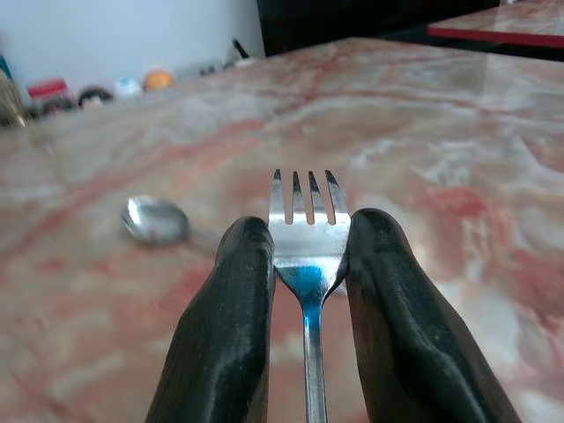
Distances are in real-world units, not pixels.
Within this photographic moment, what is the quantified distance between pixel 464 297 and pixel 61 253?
0.955 ft

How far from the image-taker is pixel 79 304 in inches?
9.13

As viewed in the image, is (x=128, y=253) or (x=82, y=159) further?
(x=82, y=159)

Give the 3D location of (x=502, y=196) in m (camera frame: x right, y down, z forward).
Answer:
(0.155, -0.010, 0.254)

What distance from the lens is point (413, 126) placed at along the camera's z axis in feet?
1.233

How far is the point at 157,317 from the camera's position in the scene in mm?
212

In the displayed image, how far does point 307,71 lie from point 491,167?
0.434 m

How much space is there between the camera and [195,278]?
0.769 feet

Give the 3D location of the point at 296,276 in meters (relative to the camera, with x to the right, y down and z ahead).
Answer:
(0.003, 0.018, 0.098)

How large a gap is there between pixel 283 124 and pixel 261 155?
0.082 metres

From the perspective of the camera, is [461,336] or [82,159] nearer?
[461,336]

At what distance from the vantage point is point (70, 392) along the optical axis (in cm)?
18.0

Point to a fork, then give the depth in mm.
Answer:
[306,227], 105 mm

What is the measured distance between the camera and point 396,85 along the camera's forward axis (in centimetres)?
49.9

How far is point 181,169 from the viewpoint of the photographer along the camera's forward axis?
1.239 feet

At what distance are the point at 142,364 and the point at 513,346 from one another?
0.600 ft

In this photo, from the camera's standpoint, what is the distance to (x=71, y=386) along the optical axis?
183 mm

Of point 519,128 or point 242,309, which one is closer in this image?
point 242,309
